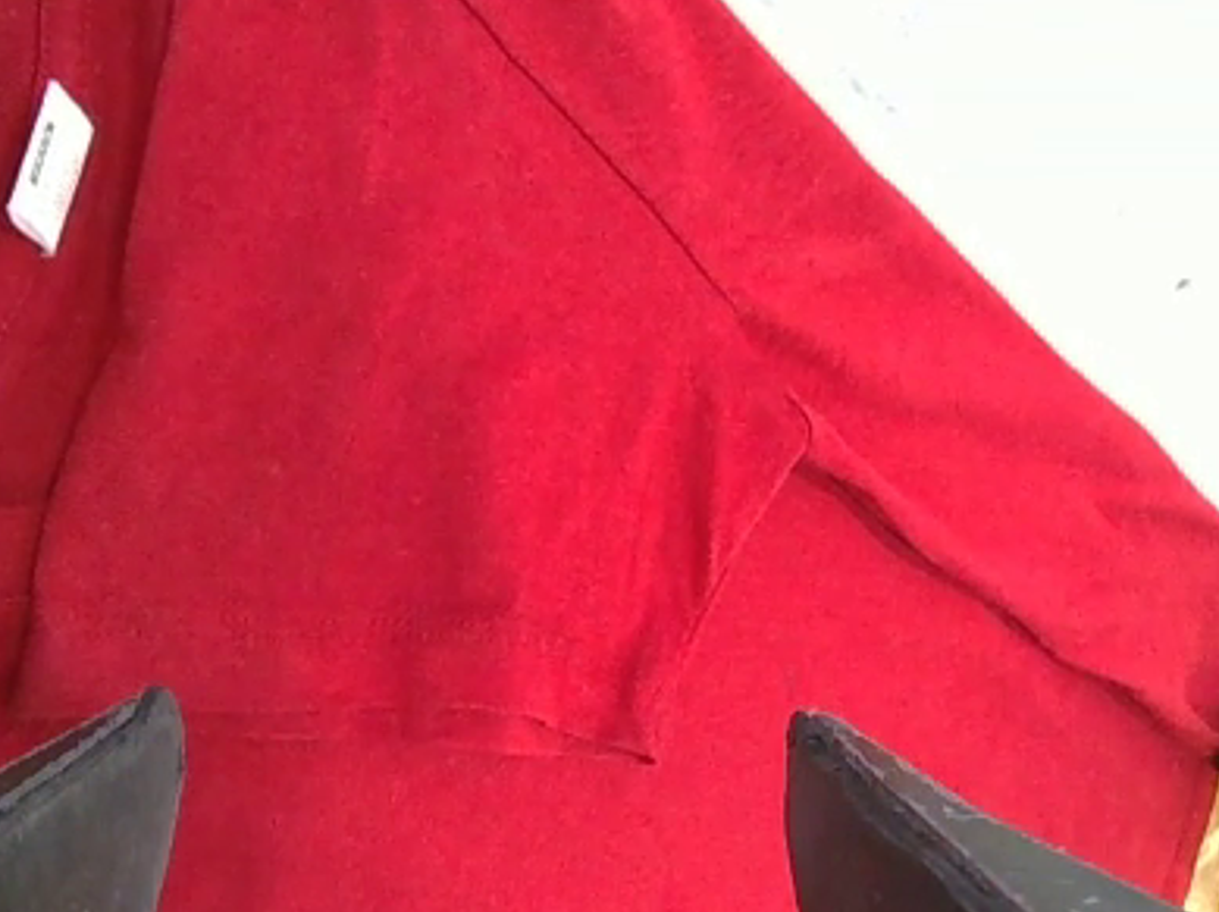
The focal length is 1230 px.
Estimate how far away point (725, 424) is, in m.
0.350
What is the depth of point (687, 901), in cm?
38.0
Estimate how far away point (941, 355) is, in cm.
41.0
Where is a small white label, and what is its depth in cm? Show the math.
Pixel: (48, 173)
Edges: (29, 236), (73, 102)
Size in pixels = sqrt((73 - 29)^2 + (236 - 102)^2) = 141 px
Physical size ≈ 2.7 cm
Distance from the camera = focal length * physical size / size in pixels = 1230 * 2.7 / 141 = 23.6 cm
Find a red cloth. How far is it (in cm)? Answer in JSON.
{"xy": [487, 405], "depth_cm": 30.4}
